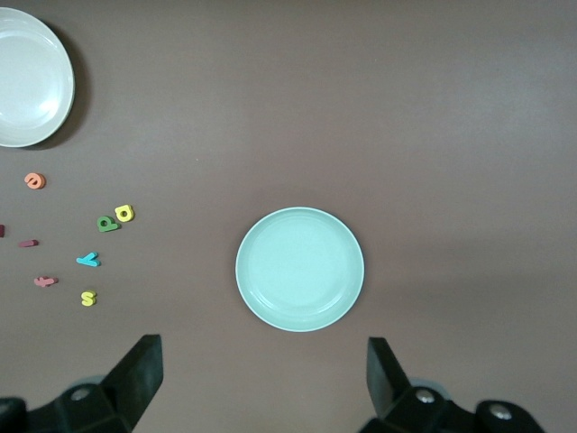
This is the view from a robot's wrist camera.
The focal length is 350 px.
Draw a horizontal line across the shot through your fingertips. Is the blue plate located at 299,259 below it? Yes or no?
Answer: no
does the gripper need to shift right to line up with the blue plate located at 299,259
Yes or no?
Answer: yes
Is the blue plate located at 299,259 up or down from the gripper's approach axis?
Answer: down
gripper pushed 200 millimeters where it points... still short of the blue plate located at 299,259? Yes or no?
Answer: yes
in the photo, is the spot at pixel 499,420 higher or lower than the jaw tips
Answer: lower
